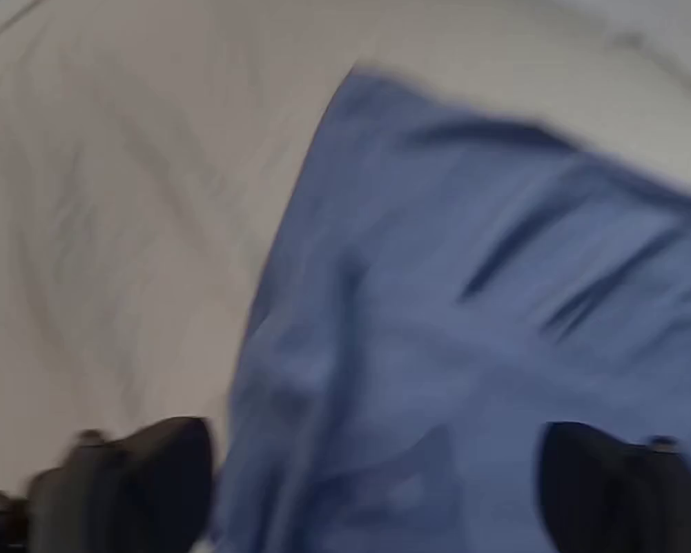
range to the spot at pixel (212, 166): 25.3 centimetres
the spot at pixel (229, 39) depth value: 36.3 centimetres
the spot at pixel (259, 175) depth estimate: 25.6 centimetres
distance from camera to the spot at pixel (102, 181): 22.8 centimetres
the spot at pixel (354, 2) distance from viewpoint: 50.2 centimetres
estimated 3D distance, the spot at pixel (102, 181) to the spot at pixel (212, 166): 7.8 centimetres
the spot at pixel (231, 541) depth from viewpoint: 13.7 centimetres
